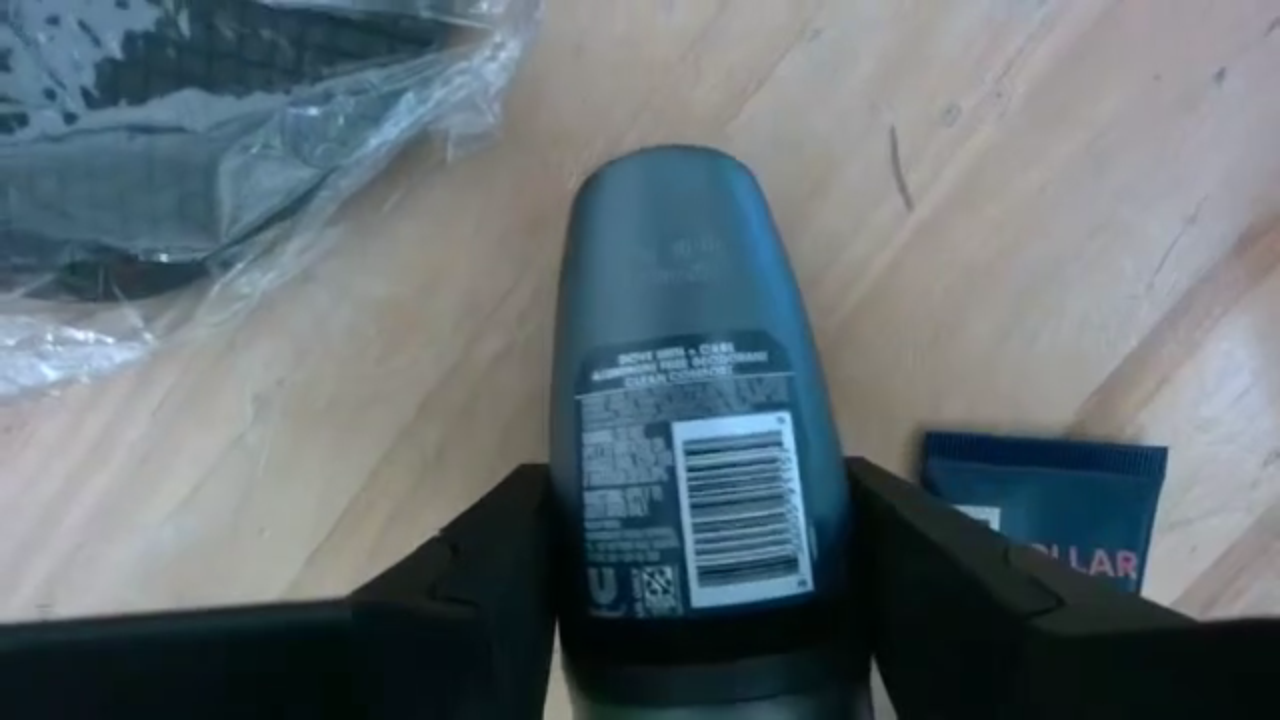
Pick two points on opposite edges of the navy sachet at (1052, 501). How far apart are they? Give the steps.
Physical span ≈ 4.2 cm
Opposite edges: (918, 477), (1154, 520)
Span in pixels = √((1154 − 918)² + (520 − 477)²) = 240 px
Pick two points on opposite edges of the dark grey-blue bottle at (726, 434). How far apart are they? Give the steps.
Physical span ≈ 3.8 cm
Opposite edges: (551, 444), (834, 429)
Span in pixels = √((834 − 551)² + (444 − 429)²) = 283 px
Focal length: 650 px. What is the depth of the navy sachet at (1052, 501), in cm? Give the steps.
Depth = focal length × physical span ÷ span in pixels = 650 × 4.2 ÷ 240 = 11.4 cm
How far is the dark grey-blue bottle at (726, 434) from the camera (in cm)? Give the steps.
Depth = focal length × physical span ÷ span in pixels = 650 × 3.8 ÷ 283 = 8.7 cm
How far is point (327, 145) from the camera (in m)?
0.085
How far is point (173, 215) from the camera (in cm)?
8.9
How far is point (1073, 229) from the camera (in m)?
0.106
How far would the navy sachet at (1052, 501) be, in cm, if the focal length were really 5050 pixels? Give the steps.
Depth = focal length × physical span ÷ span in pixels = 5050 × 4.2 ÷ 240 = 88.4 cm
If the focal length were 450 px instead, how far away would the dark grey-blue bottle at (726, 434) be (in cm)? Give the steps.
Depth = focal length × physical span ÷ span in pixels = 450 × 3.8 ÷ 283 = 6.0 cm
